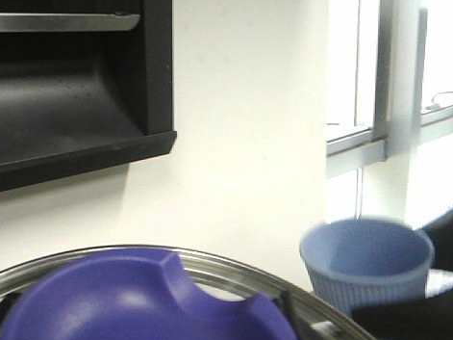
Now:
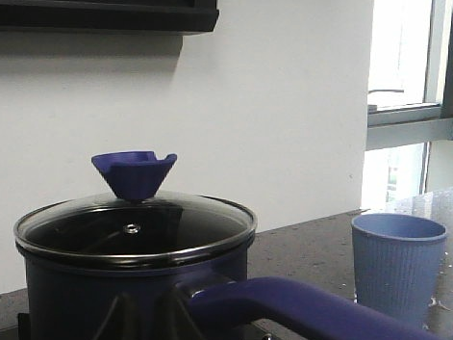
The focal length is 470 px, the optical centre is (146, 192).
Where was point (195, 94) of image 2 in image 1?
[149, 212]
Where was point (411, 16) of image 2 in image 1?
[339, 43]
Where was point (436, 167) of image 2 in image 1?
[369, 188]
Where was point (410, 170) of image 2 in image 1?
[345, 194]
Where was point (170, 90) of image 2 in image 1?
[120, 213]
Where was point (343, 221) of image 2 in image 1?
hidden
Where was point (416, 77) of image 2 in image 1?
[347, 102]
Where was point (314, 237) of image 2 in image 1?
out of view
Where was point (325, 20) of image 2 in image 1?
[282, 101]
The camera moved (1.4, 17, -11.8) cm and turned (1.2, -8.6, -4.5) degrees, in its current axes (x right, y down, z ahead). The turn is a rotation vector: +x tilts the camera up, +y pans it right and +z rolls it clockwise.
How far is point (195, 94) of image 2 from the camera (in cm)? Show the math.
In image 1: (149, 212)
Lens distortion: small
With the camera's turn undone = (149, 212) rotated by (-1.2, 8.6, 4.5) degrees = (218, 225)
Shift in y = 225 − 94 = 131 px
Pixels from centre = 225 − 192 = 33 px
Depth = (focal length × move down − pixels from centre × move ahead) ÷ shift = (470 × 17 − 33 × (-11.8)) ÷ 131 = (7990 − (-389.4)) ÷ 131 = 8379.4 ÷ 131 = 64.0 cm
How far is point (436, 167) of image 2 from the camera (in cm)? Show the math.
In image 1: (369, 188)
Lens distortion: small
With the camera's turn undone = (369, 188) rotated by (-1.2, 8.6, 4.5) degrees = (462, 220)
Shift in y = 220 − 167 = 53 px
Pixels from centre = 220 − 192 = 28 px
Depth = (focal length × move down − pixels from centre × move ahead) ÷ shift = (470 × 17 − 28 × (-11.8)) ÷ 53 = (7990 − (-330.4)) ÷ 53 = 8320.4 ÷ 53 = 157.0 cm
